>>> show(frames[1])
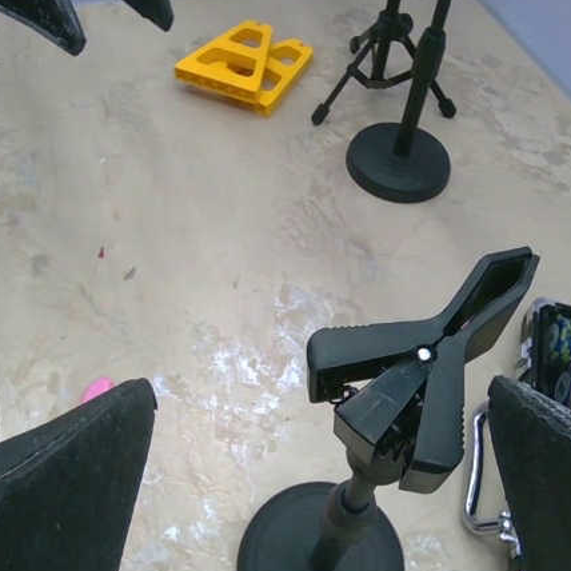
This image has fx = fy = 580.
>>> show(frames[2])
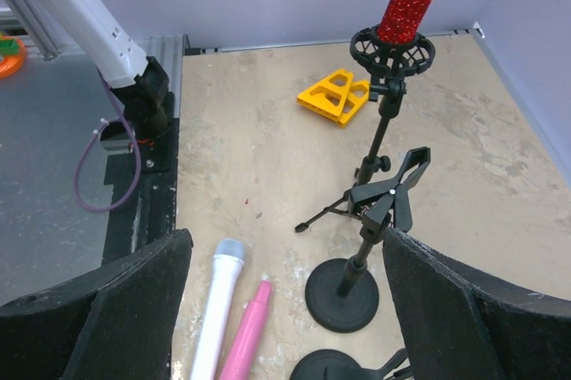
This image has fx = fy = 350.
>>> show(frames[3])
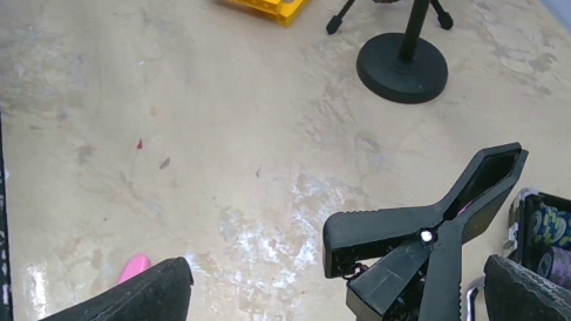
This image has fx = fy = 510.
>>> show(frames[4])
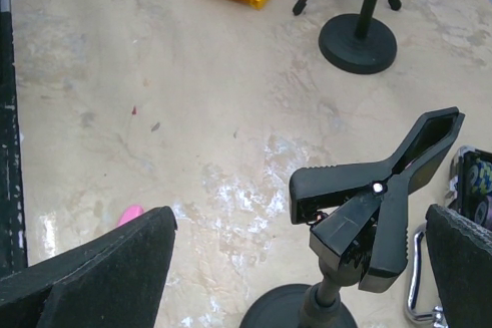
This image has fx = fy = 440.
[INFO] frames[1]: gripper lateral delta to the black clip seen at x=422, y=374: Right 0.03 metres.
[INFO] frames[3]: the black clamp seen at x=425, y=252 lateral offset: Right 0.03 metres.
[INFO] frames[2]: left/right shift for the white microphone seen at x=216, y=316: Left 0.10 metres.
